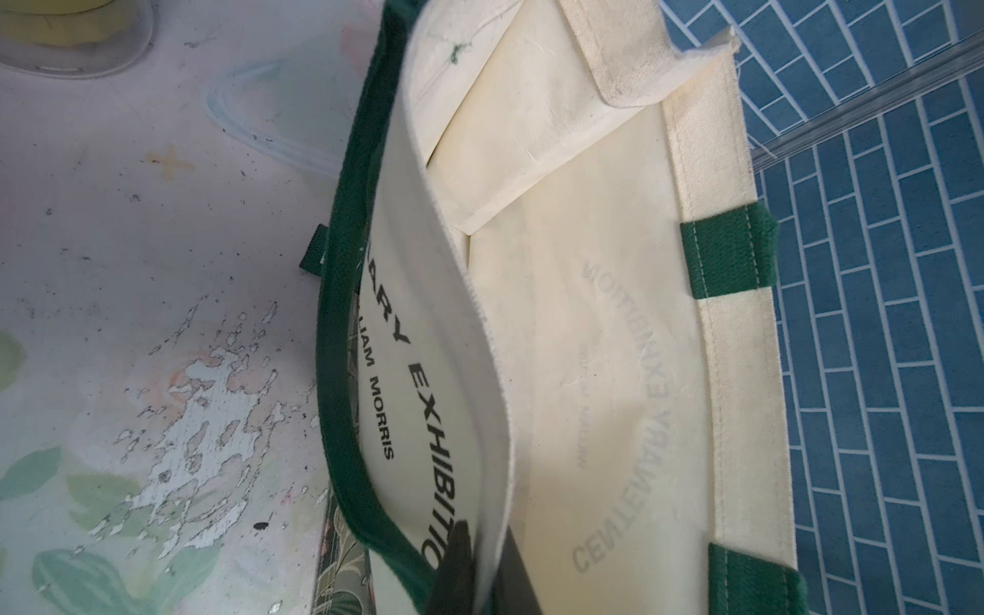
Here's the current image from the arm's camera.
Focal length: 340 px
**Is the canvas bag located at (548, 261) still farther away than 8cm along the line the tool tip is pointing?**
yes

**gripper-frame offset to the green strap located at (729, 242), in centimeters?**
12cm to the right, 4cm up, 10cm forward

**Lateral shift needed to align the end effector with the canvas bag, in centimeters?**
5cm to the right

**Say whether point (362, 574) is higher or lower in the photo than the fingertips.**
lower

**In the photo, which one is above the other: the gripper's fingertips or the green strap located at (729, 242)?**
the green strap located at (729, 242)

